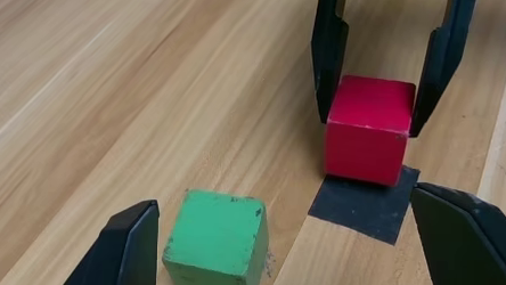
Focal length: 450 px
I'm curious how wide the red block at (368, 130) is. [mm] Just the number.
41
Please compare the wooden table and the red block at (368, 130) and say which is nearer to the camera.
red block
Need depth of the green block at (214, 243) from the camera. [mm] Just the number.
206
